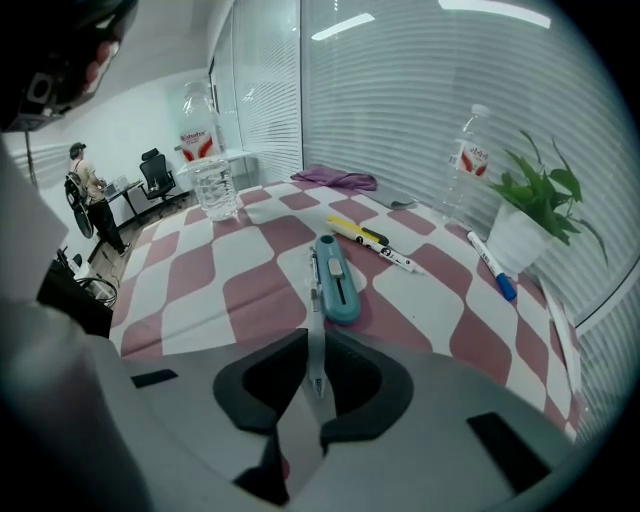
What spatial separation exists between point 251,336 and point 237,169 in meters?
1.841

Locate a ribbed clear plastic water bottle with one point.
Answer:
(212, 165)

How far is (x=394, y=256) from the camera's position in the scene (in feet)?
0.546

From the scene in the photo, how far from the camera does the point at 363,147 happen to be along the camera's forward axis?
410 mm

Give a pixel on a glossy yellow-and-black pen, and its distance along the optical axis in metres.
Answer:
(359, 230), 0.199 metres

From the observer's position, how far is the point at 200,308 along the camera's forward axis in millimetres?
120

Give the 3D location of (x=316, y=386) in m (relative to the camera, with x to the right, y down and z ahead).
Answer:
(-0.002, 0.099, 0.090)

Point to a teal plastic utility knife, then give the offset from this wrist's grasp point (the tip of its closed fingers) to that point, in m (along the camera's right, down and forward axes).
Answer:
[337, 278], offset (0.024, -0.030, 0.029)

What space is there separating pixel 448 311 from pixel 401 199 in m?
0.268

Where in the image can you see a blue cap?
(506,288)

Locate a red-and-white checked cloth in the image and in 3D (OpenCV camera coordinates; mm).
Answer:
(200, 290), at (-127, 40, 135)

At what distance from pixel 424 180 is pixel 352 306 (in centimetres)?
39.3

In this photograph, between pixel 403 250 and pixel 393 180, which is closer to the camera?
pixel 403 250

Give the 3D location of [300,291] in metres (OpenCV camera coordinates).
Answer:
(-0.018, 0.037, 0.141)

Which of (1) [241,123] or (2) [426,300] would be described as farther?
(1) [241,123]

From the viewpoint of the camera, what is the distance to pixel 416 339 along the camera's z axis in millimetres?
104

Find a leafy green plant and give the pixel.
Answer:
(520, 225)

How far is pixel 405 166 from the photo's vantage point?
0.342 m

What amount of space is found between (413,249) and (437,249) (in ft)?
0.146

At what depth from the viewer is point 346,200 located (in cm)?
30.4

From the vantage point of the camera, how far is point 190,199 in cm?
220.3

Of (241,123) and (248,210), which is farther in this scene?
(241,123)

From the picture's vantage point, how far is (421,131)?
264 millimetres
